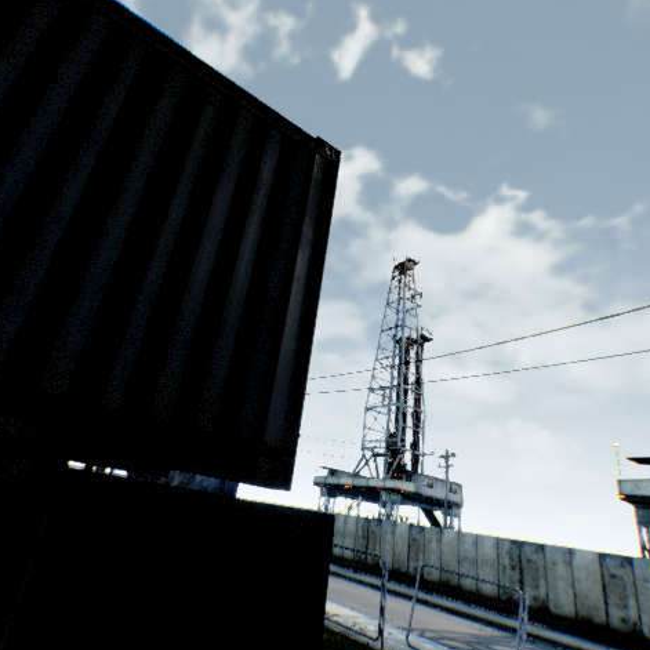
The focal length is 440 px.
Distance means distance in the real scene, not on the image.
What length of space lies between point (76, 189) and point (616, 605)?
2540cm

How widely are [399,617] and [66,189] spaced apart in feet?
67.5

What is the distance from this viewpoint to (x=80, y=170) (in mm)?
2621

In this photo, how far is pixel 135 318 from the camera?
264 centimetres

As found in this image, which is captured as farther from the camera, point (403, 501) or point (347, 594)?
point (403, 501)

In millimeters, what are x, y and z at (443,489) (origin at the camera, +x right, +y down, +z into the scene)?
(11525, 16065, 45156)

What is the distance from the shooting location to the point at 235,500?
10113mm

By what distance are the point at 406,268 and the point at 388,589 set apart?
41.0 meters

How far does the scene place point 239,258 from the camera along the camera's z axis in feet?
10.5

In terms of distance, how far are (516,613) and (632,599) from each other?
17.5 feet

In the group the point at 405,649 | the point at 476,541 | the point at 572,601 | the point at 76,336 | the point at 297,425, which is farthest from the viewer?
the point at 476,541

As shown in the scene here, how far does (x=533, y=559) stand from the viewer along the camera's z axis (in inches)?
904

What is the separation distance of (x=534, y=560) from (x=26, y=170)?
26721 millimetres

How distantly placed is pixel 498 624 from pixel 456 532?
6.34 metres

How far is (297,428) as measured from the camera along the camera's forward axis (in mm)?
3127

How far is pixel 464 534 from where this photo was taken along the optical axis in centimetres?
2614

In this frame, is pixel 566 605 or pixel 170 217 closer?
pixel 170 217

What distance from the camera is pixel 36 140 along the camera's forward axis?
249 cm

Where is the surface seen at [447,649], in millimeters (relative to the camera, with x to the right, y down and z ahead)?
(3535, 9452, 13632)

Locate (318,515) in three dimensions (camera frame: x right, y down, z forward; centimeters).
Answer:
(-22, 478, 1140)

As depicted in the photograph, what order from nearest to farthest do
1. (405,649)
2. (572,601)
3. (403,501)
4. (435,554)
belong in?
(405,649) < (572,601) < (435,554) < (403,501)

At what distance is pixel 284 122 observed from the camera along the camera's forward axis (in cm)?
382

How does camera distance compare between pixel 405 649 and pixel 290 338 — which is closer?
pixel 290 338
